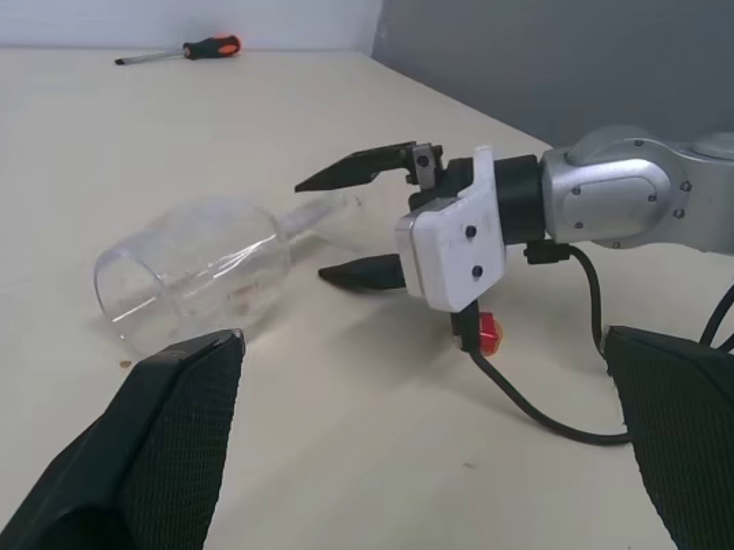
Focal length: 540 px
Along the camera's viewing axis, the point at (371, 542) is 21.4 centimetres out.
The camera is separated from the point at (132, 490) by 6.1 centimetres.
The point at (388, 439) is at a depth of 26.0 centimetres.
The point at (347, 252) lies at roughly 38.9 centimetres from the camera.
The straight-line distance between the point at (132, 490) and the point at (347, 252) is 33.0 centimetres.
